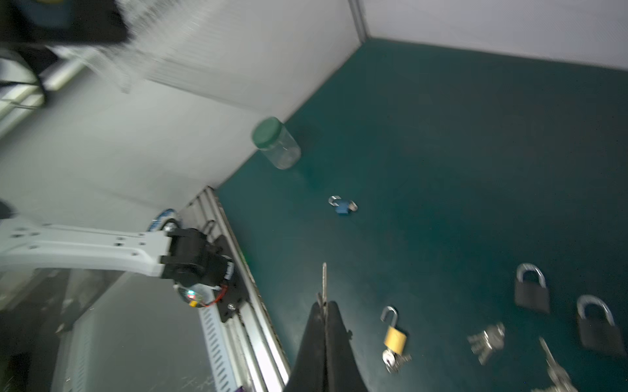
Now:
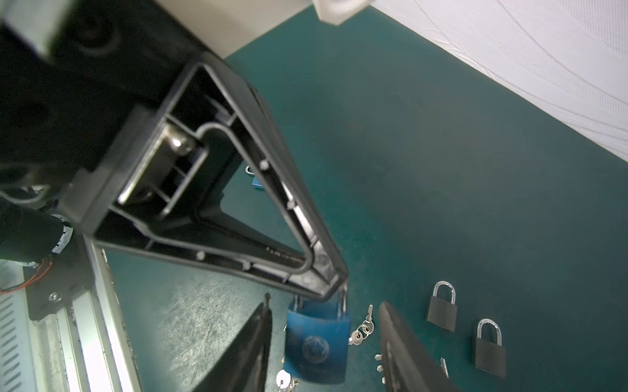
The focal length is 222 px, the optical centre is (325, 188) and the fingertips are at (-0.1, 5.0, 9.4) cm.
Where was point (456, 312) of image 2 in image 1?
[548, 294]
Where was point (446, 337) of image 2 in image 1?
[542, 318]
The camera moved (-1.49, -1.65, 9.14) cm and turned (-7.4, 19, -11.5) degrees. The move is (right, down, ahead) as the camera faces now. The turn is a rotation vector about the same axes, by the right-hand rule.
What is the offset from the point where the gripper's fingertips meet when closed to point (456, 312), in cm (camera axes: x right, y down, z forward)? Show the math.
Same point in image 1: (548, 294)
Lens distortion: small
Corrected for the turn = (548, 294) rotated by (7.4, -19, 11.5) degrees = (412, 269)
Parallax in x = 412 - 456 = -44 px
Pixels from centre = 412 - 325 = 87 px
Depth = (focal length * move right - pixels from centre * move ahead) / parallax = (222 * (-1.49) - 87 * 9.14) / (-44) = (-330.78 - 795.18) / (-44) = -1125.96 / (-44) = 25.6 cm
Right of the camera: about 15.0 cm
Down from the camera: about 13.3 cm
From the fingertips = (right, down, depth) - fingertips = (15.0, 13.3, 25.6) - (-0.1, 5.0, 9.4) = (15.1, 8.3, 16.2) cm
If I closed now, would that point be between the fingertips? no
